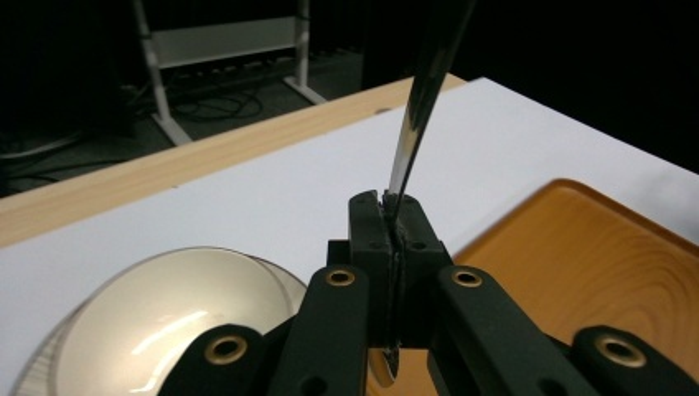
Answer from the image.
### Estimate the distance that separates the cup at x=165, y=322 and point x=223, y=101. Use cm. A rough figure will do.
171 cm

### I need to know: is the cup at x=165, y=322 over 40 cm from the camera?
No

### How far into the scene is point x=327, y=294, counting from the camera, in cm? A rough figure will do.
7 cm

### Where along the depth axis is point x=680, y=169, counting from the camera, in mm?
518 mm

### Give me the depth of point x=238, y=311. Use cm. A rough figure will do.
23 cm

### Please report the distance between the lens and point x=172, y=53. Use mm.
1462 mm

